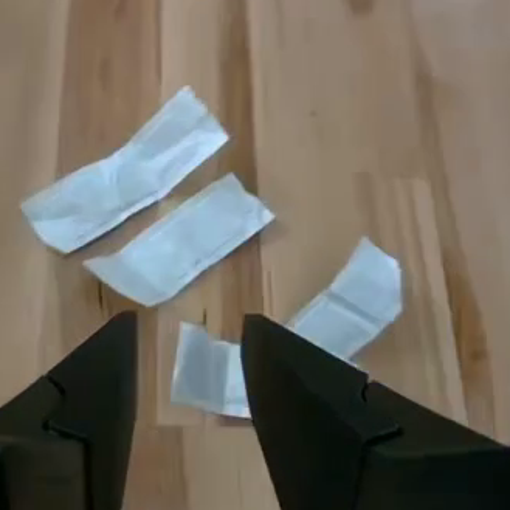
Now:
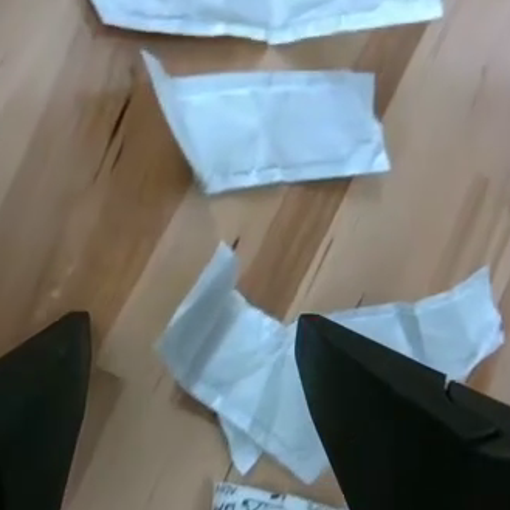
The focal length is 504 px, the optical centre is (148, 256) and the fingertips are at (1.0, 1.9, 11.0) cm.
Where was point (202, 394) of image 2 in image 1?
[233, 411]
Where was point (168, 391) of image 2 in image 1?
[212, 420]
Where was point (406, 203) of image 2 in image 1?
[311, 223]
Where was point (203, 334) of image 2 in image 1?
[212, 376]
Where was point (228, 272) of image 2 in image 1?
[198, 335]
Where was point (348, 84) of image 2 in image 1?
[219, 188]
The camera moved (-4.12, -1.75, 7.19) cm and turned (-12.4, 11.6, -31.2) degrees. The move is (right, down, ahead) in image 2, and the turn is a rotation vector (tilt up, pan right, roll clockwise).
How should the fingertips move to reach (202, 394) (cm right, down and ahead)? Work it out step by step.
In image 1: (233, 411)
Lens distortion: small
With the camera's turn undone = (233, 411) rotated by (12.4, -11.6, 31.2) degrees = (73, 296)
Shift in x = 73 - 202 = -129 px
Pixels from centre = 73 - 148 = -75 px
Depth = (focal length * move right - pixels from centre * move ahead) / shift = (504 * (-4.12) - (-75) * 7.19) / (-129) = (-2076.48 - (-539.25)) / (-129) = -1537.23 / (-129) = 11.9 cm
Right of the camera = (x - centre x) * depth / focal length = (202 - 148) * 11.9 / 504 = 1.3 cm
Down from the camera = (y - centre y) * depth / focal length = (394 - 256) * 11.9 / 504 = 3.3 cm
Offset = (right, down, depth) - fingertips = (1.3, 3.3, 11.9) - (1.0, 1.9, 11.0) = (0.3, 1.4, 0.9) cm
Between the fingers? maybe
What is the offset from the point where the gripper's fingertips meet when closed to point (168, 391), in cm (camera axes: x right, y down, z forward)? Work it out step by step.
In image 1: (212, 420)
Lens distortion: small
With the camera's turn undone = (212, 420) rotated by (12.4, -11.6, 31.2) degrees = (51, 294)
Shift in x = 51 - 168 = -117 px
Pixels from centre = 51 - 148 = -97 px
Depth = (focal length * move right - pixels from centre * move ahead) / shift = (504 * (-4.12) - (-97) * 7.19) / (-117) = (-2076.48 - (-697.43)) / (-117) = -1379.05 / (-117) = 11.8 cm
Right of the camera = (x - centre x) * depth / focal length = (168 - 148) * 11.8 / 504 = 0.5 cm
Down from the camera = (y - centre y) * depth / focal length = (391 - 256) * 11.8 / 504 = 3.2 cm
Offset = (right, down, depth) - fingertips = (0.5, 3.2, 11.8) - (1.0, 1.9, 11.0) = (-0.5, 1.3, 0.8) cm
Between the fingers? maybe
